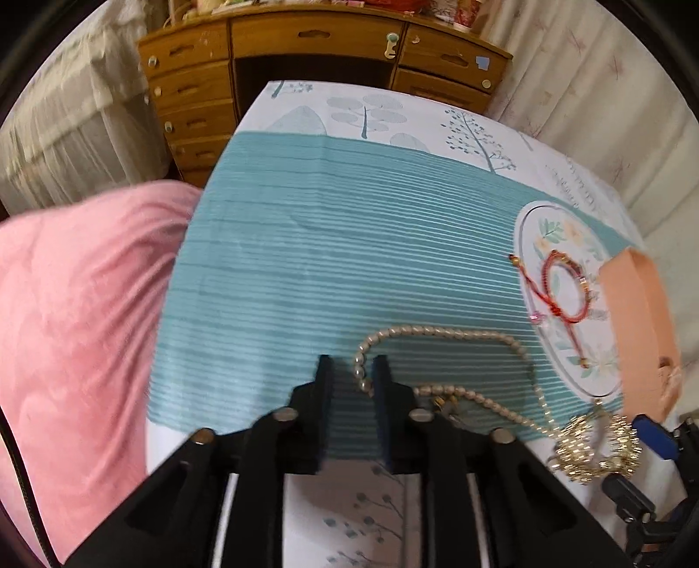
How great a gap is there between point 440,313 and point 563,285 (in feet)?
0.432

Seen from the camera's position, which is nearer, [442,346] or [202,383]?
[202,383]

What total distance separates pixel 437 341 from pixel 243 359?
0.339 ft

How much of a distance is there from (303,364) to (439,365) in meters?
0.072

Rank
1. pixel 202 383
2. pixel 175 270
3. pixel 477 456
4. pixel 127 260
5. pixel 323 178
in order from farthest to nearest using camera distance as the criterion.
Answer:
pixel 127 260 → pixel 323 178 → pixel 175 270 → pixel 202 383 → pixel 477 456

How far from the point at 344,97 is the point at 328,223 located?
18.6 cm

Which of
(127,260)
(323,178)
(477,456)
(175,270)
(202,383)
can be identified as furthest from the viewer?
(127,260)

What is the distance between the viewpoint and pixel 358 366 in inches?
5.18

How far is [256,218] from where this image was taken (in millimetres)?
159

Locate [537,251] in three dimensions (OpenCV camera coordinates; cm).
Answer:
(15.8, -3.8, 18.1)

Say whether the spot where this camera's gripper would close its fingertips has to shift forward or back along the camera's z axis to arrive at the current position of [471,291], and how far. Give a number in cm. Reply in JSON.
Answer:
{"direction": "forward", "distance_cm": 2.6}

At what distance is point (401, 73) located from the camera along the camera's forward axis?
589 mm

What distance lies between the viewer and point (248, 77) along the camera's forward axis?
0.634 metres

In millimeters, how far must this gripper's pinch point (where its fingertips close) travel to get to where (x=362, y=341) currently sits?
16

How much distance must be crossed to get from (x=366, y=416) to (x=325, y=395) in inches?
1.64

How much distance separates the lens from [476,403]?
0.129m

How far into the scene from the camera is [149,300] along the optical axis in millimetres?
285

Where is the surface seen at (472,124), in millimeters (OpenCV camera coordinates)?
(151, -208, 251)

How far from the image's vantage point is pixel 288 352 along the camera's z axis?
13.0 cm

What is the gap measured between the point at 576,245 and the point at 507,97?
28.58 inches

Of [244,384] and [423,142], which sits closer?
[244,384]

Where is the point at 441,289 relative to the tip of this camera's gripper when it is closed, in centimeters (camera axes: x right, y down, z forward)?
(5.6, -3.9, 2.3)

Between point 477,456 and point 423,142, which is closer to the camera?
point 477,456

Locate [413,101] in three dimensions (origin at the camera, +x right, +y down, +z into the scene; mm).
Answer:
(77, -232, 251)

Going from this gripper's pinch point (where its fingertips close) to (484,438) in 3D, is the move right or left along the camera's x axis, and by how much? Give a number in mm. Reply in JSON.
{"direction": "right", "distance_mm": 45}

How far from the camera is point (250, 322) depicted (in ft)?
0.439

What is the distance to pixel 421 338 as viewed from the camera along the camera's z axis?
0.141 m
